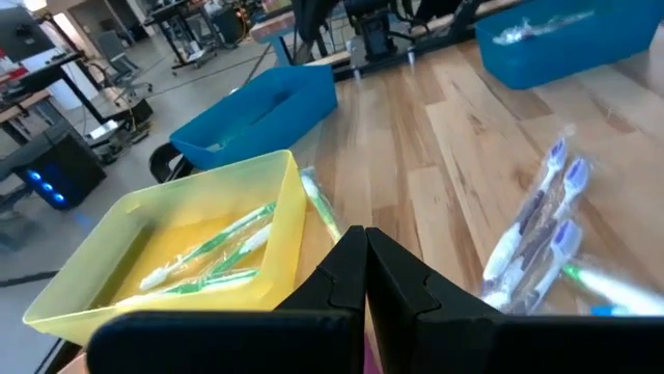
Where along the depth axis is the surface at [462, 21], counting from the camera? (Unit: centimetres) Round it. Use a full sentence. From the lens, the surface at [462, 21] is about 60 cm away.
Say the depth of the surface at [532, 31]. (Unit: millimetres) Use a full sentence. The surface at [532, 31] has a depth from the camera of 392 mm.
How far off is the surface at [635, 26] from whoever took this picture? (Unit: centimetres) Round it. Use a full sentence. The estimated depth of the surface at [635, 26] from the camera is 39 cm.
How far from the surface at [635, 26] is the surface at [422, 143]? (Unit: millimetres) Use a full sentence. In the real scene, the surface at [422, 143] and the surface at [635, 26] are separated by 277 mm, point to point.
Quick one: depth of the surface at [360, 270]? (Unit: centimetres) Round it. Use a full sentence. The distance between the lens and the surface at [360, 270] is 8 cm.
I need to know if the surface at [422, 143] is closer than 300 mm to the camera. no
